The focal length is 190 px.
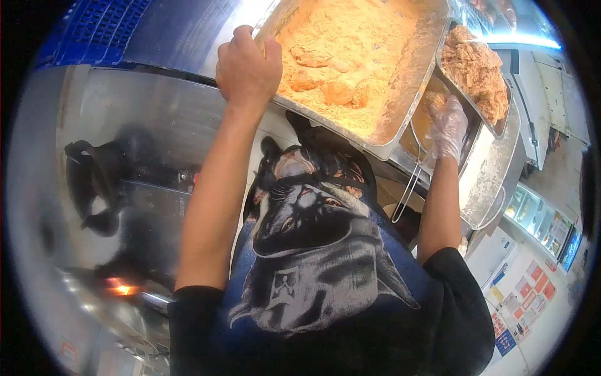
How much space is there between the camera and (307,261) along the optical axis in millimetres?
148

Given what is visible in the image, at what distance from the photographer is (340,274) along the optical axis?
0.118 meters

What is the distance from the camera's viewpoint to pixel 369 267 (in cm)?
12.2

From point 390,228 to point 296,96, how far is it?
296 mm

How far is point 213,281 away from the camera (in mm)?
208

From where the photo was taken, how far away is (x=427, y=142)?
356mm

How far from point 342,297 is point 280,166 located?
303mm

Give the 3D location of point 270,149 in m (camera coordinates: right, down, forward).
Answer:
(-0.202, -0.292, 1.253)

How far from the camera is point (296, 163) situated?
364mm

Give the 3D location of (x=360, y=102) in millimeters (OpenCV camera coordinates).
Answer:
(138, -206, 389)

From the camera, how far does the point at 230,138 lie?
0.240 metres

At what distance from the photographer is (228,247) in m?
0.257

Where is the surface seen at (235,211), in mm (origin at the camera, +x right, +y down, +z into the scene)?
(-95, 27, 270)

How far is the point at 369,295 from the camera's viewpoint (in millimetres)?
95
